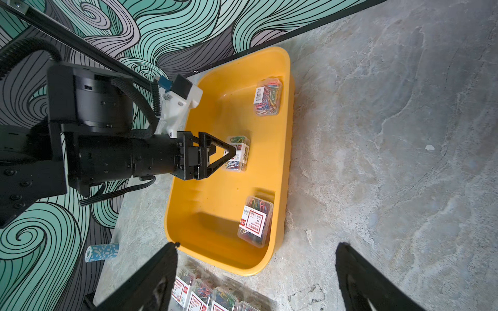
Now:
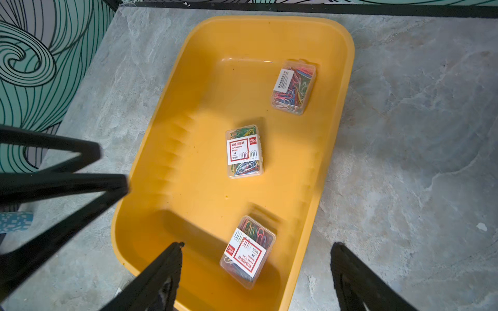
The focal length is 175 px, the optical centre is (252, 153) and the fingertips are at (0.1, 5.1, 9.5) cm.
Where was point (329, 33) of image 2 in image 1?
[275, 55]
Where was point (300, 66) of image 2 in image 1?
[269, 82]
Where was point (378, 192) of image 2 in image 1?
[343, 149]
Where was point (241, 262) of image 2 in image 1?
[251, 228]
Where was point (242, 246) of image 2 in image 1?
[250, 216]
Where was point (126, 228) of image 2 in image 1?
[174, 228]
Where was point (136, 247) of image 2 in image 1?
[181, 236]
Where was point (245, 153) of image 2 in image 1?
[240, 155]
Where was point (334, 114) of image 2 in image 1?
[286, 107]
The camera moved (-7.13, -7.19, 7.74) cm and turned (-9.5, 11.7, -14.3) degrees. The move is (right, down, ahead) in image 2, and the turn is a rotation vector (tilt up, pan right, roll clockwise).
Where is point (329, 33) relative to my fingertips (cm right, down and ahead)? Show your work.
Same point in image 1: (275, 55)
Lens distortion: small
Corrected for the turn = (275, 55) rotated by (9.5, -11.7, 14.3) degrees = (269, 21)
Disparity in x = 269 - 329 = -60 px
Pixels from centre = 269 - 252 = 17 px
Depth = (focal length * move right - pixels from centre * move ahead) / disparity = (175 * (-7.13) - 17 * 7.74) / (-60) = (-1247.75 - 131.58) / (-60) = -1379.33 / (-60) = 23.0 cm
Right of the camera ~ 10.0 cm
Down from the camera ~ -14.8 cm
Offset = (right, down, depth) - fingertips = (10.0, -14.8, 23.0) - (0.1, 5.1, 9.5) = (9.9, -19.9, 13.5) cm
Between the fingers? no
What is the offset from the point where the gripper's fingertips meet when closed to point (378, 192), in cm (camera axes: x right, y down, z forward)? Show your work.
Same point in image 1: (343, 149)
Lens distortion: small
Corrected for the turn = (343, 149) rotated by (9.5, -11.7, 14.3) degrees = (304, 138)
Disparity in x = 304 - 378 = -74 px
Pixels from centre = 304 - 252 = 52 px
Depth = (focal length * move right - pixels from centre * move ahead) / disparity = (175 * (-7.13) - 52 * 7.74) / (-74) = (-1247.75 - 402.48) / (-74) = -1650.23 / (-74) = 22.3 cm
Right of the camera ~ 15.9 cm
Down from the camera ~ 4.6 cm
Offset = (right, down, depth) - fingertips = (15.9, 4.6, 22.3) - (0.1, 5.1, 9.5) = (15.8, -0.5, 12.8) cm
Between the fingers? no
